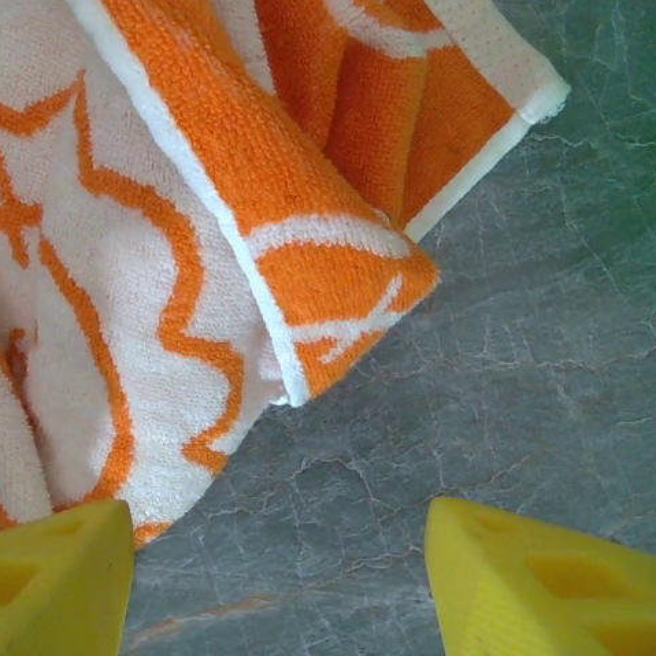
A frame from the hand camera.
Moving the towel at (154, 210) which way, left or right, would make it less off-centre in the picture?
Right
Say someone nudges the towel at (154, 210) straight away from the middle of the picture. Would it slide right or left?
Left
